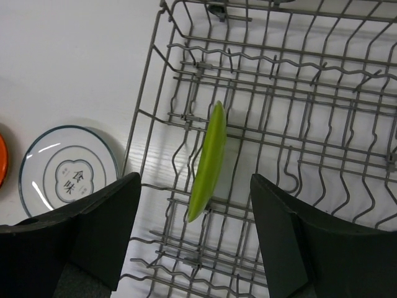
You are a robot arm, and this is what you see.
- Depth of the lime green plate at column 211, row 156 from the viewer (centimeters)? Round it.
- 24 cm
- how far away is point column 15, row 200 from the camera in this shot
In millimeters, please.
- 427 mm
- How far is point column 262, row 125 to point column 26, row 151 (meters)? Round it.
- 0.39 m
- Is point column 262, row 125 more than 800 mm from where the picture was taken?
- No
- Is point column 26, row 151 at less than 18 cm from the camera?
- No
